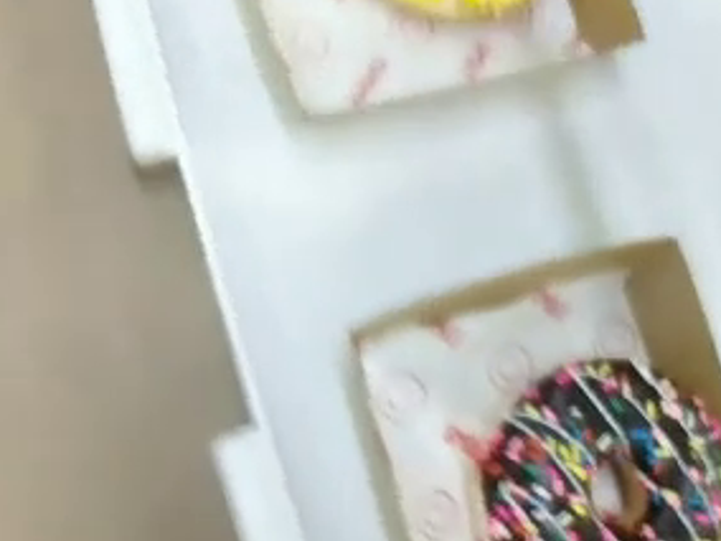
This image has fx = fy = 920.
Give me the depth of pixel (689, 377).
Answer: 329 millimetres.
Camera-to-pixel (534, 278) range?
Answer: 319 millimetres.
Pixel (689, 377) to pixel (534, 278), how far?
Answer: 73 millimetres.
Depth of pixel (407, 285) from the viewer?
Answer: 334 millimetres.
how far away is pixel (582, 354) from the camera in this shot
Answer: 341 millimetres.
